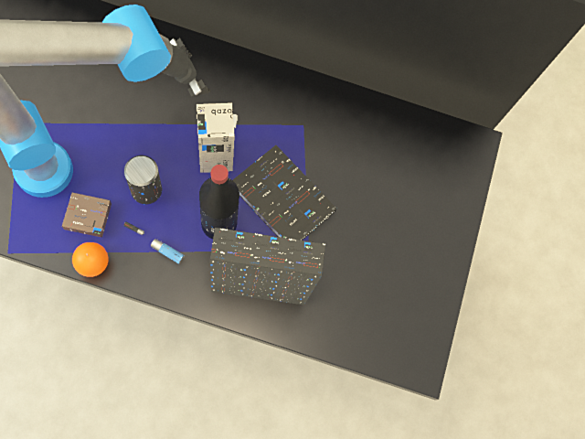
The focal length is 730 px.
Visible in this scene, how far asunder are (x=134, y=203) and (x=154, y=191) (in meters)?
0.08

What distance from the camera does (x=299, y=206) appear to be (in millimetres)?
1557

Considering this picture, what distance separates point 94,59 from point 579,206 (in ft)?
5.95

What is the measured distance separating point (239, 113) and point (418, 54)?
0.42m

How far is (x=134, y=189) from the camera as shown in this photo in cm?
146.5

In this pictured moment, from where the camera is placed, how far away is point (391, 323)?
1524mm

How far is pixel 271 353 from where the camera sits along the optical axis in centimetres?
220.5

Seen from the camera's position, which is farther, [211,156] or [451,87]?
[451,87]

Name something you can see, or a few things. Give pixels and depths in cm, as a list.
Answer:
- battery (167, 251): 150.2 cm
- book (283, 196): 156.0 cm
- box (87, 215): 150.3 cm
- bottle (218, 202): 134.1 cm

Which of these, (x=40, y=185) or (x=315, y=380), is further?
(x=315, y=380)

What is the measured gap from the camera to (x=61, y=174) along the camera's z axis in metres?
1.51

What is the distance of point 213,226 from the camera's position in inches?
56.98

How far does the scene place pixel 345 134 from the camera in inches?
64.70

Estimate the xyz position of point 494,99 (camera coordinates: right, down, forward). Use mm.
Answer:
(473, -281, 1702)

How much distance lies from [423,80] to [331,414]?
3.382 ft

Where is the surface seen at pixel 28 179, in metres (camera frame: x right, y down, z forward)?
(-0.545, -0.082, 1.504)

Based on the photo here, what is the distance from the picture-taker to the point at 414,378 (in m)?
1.50

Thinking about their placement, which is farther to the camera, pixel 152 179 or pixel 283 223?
pixel 283 223
